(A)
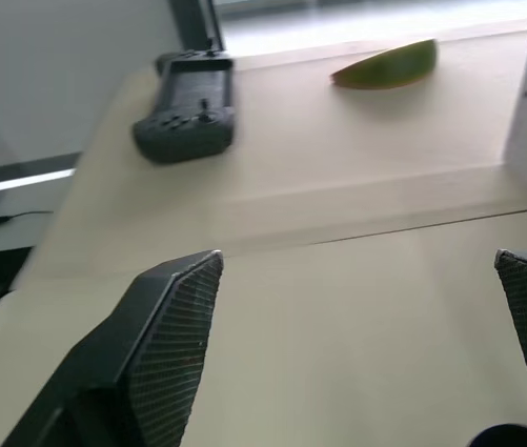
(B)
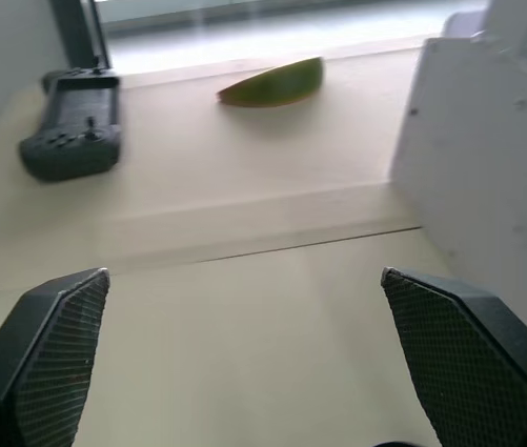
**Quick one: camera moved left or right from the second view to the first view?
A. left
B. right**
A

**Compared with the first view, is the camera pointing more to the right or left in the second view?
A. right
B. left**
A

